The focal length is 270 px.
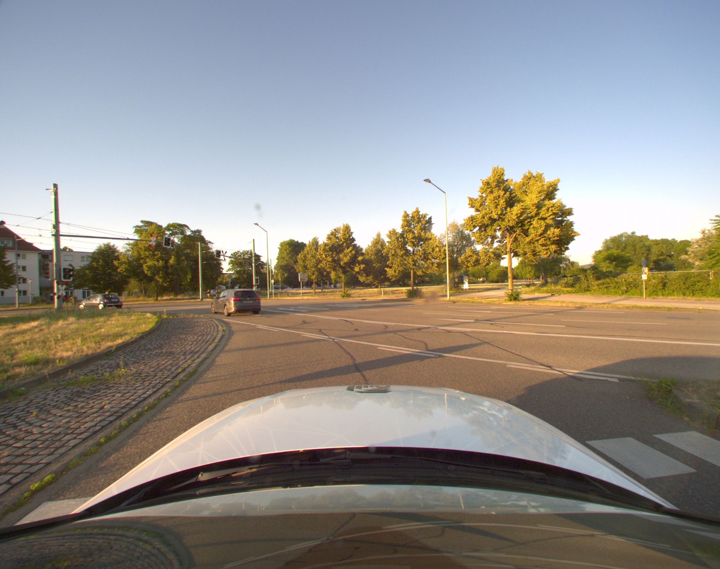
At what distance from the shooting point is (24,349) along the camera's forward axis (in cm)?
602

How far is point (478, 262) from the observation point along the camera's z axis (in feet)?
75.3

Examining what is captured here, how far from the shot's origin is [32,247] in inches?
2432

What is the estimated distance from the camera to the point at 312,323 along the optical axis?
36.1ft

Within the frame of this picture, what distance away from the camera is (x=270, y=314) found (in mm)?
15367

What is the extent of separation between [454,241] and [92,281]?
56621 millimetres

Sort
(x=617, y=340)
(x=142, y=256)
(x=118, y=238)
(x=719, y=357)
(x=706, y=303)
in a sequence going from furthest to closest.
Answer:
(x=142, y=256) → (x=118, y=238) → (x=706, y=303) → (x=617, y=340) → (x=719, y=357)

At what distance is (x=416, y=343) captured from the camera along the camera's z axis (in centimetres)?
684

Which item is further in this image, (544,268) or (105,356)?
(544,268)

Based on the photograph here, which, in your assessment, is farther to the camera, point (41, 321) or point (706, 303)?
point (706, 303)

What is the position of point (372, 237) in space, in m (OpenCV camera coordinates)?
(1.14, -6.93, 41.79)

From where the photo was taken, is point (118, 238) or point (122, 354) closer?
point (122, 354)

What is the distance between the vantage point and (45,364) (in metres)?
4.93

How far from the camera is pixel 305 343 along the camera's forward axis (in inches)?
275

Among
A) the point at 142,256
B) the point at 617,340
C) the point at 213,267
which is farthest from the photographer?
the point at 213,267

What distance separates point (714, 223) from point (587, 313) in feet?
60.5

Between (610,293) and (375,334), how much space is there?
2489cm

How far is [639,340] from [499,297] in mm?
17959

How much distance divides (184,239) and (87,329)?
44471 mm

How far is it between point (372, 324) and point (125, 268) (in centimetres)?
4391

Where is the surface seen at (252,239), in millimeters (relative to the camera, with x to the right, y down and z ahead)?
(-16011, -6143, 38453)

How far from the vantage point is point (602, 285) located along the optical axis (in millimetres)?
25230

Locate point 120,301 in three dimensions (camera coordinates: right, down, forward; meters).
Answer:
(-23.25, 1.74, 25.61)
